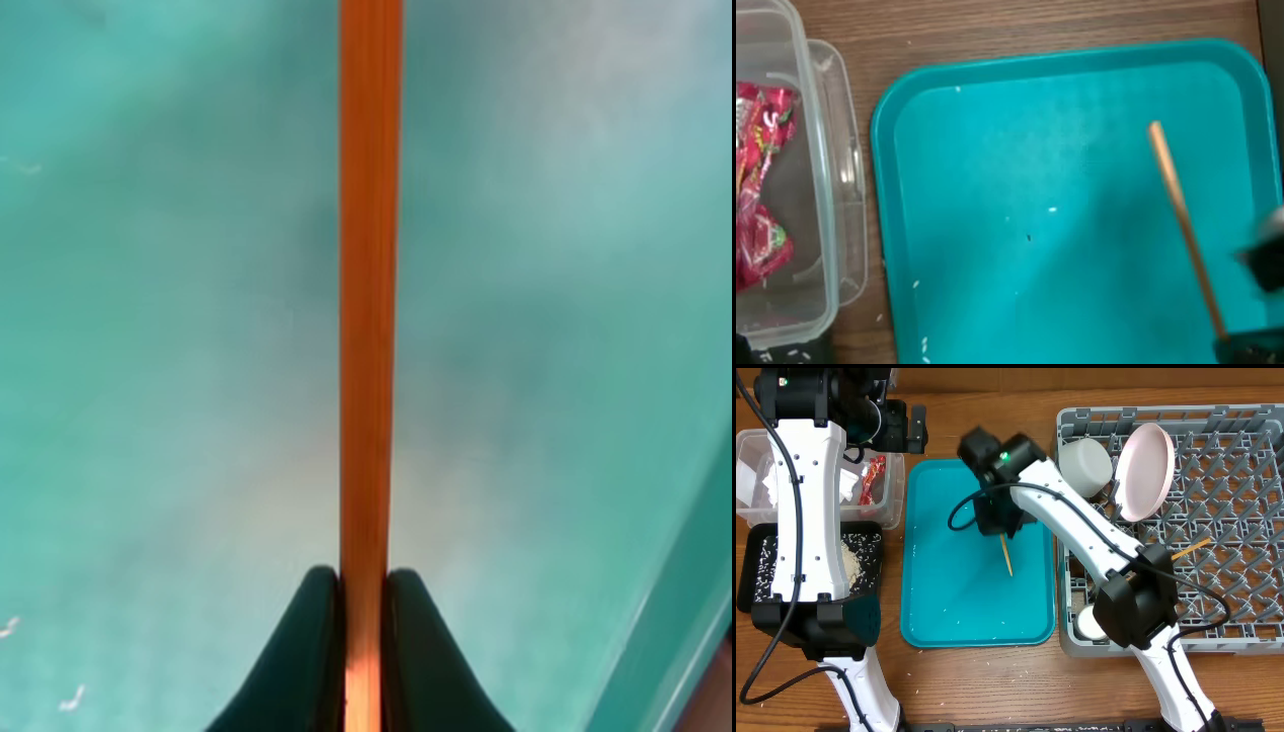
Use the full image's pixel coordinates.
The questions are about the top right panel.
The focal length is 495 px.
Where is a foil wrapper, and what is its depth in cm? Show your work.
Position in the image: (754, 186)
Endpoints: (757, 283), (762, 87)
Size in pixels = √((762 − 757)² + (283 − 87)²) = 196 px
True size ≈ 12.8 cm
Depth = focal length × true size ÷ size in pixels = 495 × 12.8 ÷ 196 = 32.3 cm
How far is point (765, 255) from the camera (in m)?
0.33
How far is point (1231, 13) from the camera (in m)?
0.39
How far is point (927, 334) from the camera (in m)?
0.36
